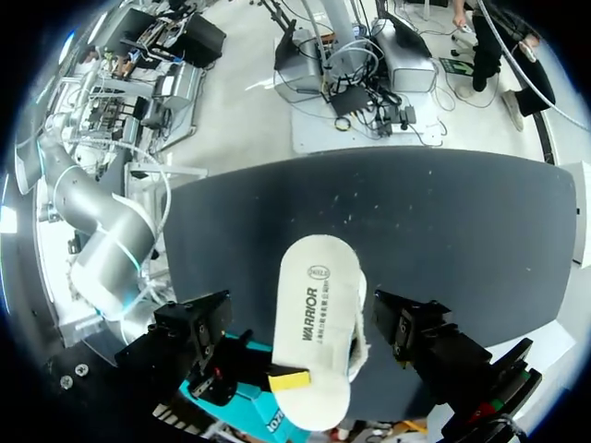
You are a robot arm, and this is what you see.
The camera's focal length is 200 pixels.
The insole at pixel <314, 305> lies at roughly 0.15 m from the camera.
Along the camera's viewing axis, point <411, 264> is 0.27 m out.
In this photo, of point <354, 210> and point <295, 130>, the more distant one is point <295, 130>.
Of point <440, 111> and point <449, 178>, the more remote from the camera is point <440, 111>.
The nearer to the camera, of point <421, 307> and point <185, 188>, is point <421, 307>.
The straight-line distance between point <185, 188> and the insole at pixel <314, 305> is 0.46 m.
